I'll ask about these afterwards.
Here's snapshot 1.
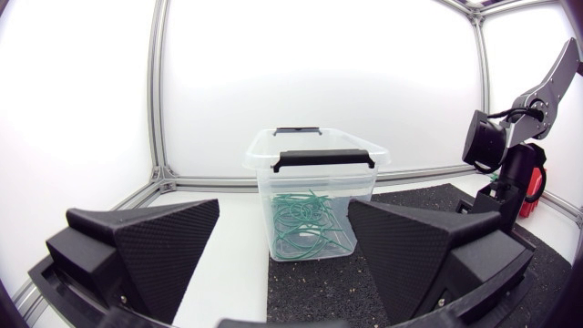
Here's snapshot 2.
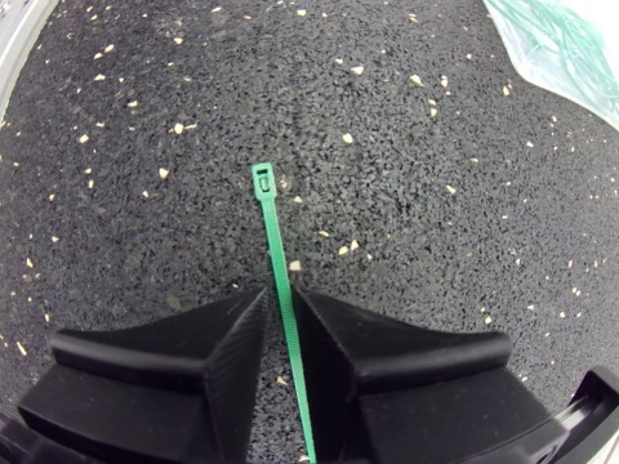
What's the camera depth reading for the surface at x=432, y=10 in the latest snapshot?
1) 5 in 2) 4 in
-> 1
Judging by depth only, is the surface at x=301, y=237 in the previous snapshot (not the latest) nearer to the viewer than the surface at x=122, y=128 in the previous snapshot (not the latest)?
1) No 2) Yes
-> 2
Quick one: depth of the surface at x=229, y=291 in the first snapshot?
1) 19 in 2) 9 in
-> 2
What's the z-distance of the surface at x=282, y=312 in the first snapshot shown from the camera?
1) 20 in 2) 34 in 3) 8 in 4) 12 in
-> 3
